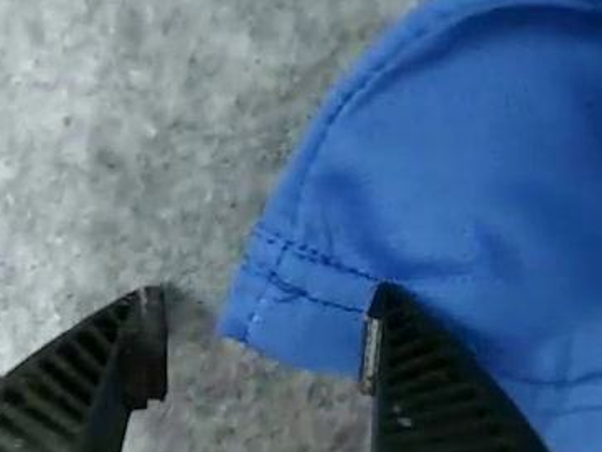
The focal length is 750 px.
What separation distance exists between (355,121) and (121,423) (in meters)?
0.058

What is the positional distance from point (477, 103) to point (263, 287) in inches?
1.72

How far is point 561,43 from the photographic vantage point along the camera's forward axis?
11.6cm

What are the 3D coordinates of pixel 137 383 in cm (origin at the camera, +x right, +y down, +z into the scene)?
(-2.5, 2.4, 11.5)

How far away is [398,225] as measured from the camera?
120mm

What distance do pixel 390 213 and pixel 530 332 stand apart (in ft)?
0.100

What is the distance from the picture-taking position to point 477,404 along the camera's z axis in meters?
0.102

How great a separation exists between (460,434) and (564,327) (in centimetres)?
4.0

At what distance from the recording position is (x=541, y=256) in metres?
0.124

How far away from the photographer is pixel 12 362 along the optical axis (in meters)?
0.121

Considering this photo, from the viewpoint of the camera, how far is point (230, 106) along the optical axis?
116 mm

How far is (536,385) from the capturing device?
0.433 feet

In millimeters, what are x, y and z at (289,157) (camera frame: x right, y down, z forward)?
(-2, -11, 120)

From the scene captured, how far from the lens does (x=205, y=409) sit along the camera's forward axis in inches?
5.13

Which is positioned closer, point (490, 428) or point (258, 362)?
point (490, 428)

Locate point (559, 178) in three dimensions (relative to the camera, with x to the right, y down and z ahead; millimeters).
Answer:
(39, -7, 122)

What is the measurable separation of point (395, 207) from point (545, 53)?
0.031m

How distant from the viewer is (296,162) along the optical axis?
0.390 ft
